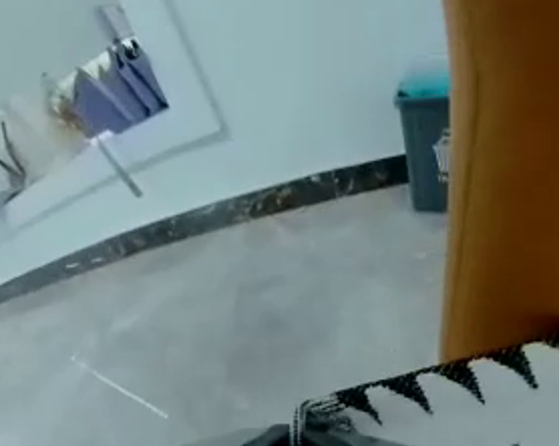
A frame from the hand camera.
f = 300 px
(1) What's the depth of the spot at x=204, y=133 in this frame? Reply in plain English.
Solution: It's about 821 mm away.
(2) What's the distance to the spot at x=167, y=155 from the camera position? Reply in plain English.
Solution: 850 mm.
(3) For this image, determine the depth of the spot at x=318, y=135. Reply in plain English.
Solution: It's 808 mm away.
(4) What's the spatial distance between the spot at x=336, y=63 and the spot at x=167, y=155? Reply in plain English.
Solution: roughly 515 mm
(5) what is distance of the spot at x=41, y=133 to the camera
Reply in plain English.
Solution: Somewhere near 841 mm.
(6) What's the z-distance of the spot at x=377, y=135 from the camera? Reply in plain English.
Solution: It's about 795 mm away.
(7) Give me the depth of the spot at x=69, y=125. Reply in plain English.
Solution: It's about 832 mm away.
